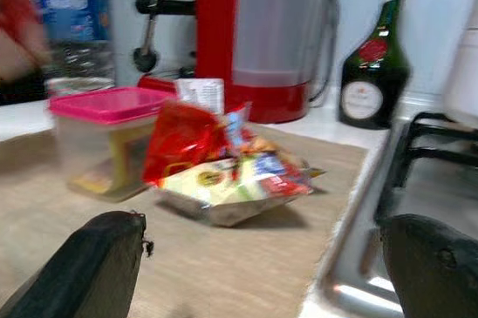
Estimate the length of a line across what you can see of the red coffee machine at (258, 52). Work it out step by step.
Physical span ≈ 17.8 cm
Edge pixels: (196, 52), (317, 52)
Span in pixels = 317 - 196 = 121 px
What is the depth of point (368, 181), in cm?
30.5
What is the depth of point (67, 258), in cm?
6.9
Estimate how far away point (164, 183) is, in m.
0.223
